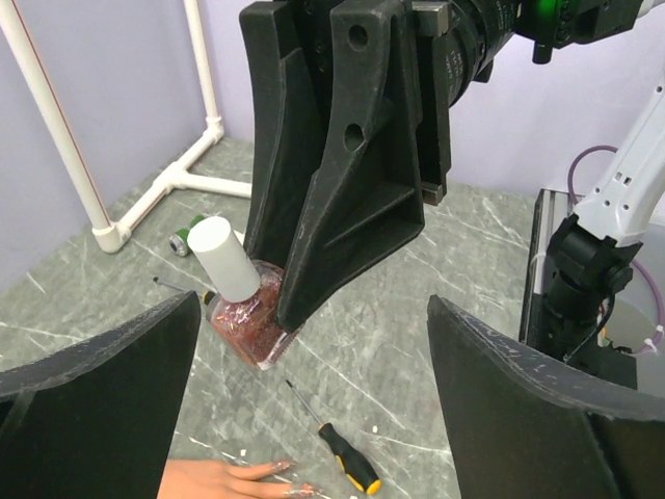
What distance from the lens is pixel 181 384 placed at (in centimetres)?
13.1

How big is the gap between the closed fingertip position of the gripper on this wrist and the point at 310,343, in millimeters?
436

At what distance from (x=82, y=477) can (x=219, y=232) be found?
85mm

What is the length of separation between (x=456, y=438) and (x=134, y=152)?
2.801 feet

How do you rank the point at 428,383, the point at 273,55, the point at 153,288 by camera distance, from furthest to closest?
1. the point at 153,288
2. the point at 428,383
3. the point at 273,55

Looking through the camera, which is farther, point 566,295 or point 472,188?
point 472,188

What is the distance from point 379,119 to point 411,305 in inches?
18.94

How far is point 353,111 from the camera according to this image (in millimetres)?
159

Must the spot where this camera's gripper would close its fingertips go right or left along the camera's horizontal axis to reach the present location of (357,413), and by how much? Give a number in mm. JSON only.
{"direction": "right", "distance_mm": 35}

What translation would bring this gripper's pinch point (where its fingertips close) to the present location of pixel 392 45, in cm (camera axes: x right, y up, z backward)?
(2.6, 8.7, -0.1)

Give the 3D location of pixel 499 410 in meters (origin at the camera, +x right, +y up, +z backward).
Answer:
(0.032, -0.031, -0.085)

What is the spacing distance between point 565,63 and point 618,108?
11.0 centimetres

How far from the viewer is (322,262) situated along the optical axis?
18.0cm

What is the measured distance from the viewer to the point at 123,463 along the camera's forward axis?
0.312ft

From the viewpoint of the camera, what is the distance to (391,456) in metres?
0.47

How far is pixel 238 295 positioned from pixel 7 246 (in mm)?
644

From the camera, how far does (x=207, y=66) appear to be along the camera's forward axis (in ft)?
2.85

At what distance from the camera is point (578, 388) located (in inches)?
2.96

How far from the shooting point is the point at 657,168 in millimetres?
434

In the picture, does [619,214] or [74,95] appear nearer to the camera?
[619,214]

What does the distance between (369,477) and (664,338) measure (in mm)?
425

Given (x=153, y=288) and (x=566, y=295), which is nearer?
(x=566, y=295)

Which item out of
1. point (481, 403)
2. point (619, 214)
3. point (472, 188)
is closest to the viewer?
point (481, 403)

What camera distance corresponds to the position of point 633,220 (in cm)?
46.4

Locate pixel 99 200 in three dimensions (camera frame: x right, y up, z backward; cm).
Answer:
(-33.8, 7.1, -64.6)

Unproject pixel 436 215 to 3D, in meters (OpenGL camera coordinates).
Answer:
(0.178, 0.057, -0.766)

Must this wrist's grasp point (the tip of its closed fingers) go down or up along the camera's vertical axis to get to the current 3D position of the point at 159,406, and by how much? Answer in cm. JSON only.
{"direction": "down", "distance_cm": 2.2}
